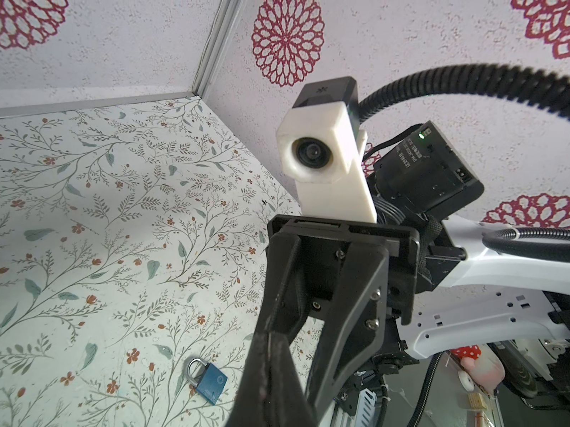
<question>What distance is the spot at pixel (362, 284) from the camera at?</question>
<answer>I'd say 12.6 cm.</answer>
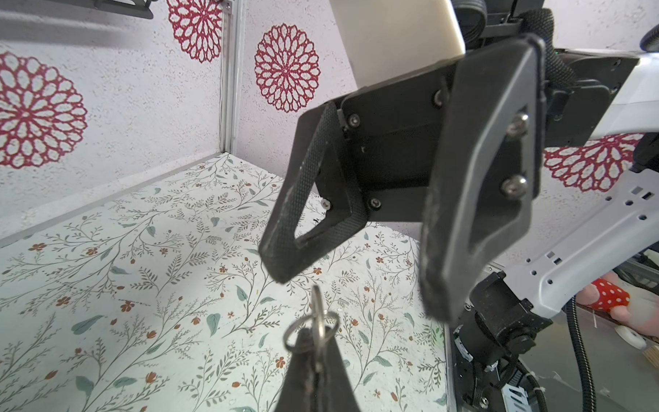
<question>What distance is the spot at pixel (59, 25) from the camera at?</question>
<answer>I'd say 35.8 cm.</answer>
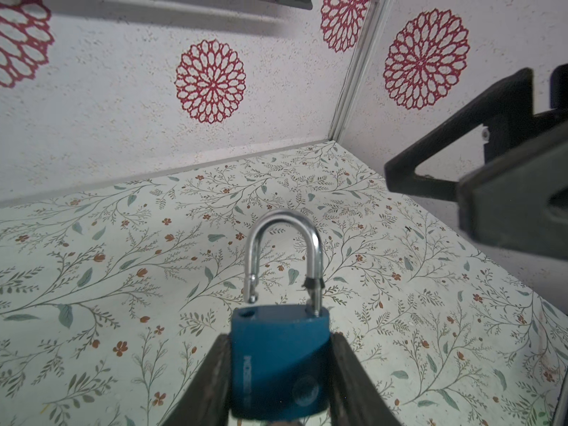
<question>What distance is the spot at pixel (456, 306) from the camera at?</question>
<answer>I'd say 45.2 cm.</answer>
